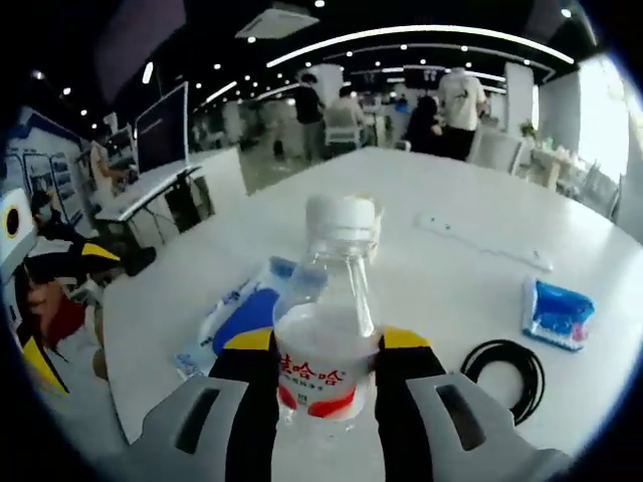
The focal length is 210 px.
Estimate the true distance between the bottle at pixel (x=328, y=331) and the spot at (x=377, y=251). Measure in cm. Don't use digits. twenty-five centimetres
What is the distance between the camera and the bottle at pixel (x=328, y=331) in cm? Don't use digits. eight centimetres
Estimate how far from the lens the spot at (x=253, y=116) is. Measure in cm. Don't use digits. four hundred centimetres
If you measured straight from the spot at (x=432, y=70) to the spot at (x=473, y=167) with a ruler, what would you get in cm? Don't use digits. two hundred forty-one centimetres
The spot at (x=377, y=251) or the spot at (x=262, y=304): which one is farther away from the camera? the spot at (x=377, y=251)
